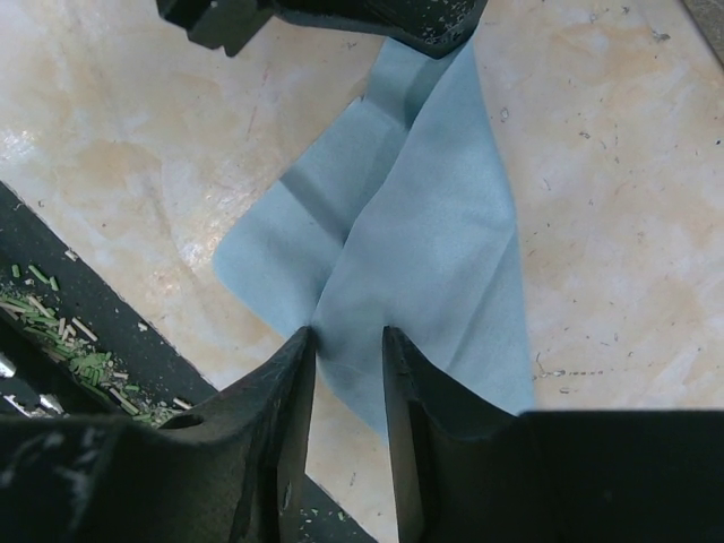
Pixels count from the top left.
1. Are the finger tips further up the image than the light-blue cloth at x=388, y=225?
No.
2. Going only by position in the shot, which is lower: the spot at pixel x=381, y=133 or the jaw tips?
The jaw tips.
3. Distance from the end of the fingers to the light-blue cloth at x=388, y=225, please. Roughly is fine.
About 4 centimeters.
